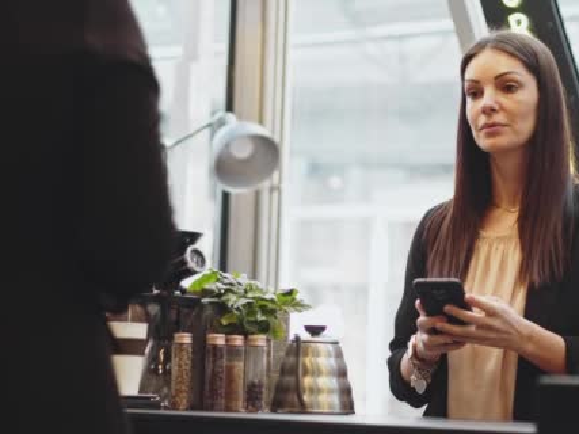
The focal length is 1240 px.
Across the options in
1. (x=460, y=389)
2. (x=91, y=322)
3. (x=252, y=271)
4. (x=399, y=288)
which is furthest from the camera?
(x=399, y=288)

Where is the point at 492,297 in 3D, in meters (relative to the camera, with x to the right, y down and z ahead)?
(0.40, 0.16, 2.45)

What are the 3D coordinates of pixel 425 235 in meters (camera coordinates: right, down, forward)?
(0.31, 0.04, 2.85)

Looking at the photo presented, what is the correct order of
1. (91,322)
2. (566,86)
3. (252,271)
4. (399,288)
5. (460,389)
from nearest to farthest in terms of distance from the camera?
(91,322)
(460,389)
(566,86)
(252,271)
(399,288)

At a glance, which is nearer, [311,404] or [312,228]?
[311,404]

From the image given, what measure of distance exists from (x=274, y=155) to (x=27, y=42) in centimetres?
330

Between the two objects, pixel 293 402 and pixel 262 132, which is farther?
pixel 262 132

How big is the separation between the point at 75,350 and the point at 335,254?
8.02 metres

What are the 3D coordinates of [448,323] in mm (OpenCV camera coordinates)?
(309, 207, 2416)

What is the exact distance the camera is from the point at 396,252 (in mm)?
8827

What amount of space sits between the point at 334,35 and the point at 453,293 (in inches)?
248

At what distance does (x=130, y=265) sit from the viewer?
1505mm

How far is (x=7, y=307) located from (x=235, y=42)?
404cm

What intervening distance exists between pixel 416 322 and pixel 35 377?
1.20m

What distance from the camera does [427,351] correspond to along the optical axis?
8.24 feet

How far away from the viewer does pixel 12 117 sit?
1.45m

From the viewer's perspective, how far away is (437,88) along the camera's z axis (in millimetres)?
9084

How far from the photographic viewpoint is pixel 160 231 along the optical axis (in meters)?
1.51

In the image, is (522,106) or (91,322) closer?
(91,322)

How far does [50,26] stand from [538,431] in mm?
831

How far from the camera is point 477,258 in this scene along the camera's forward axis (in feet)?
8.91

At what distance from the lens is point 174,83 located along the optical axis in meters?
5.18

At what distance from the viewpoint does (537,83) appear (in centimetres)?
274
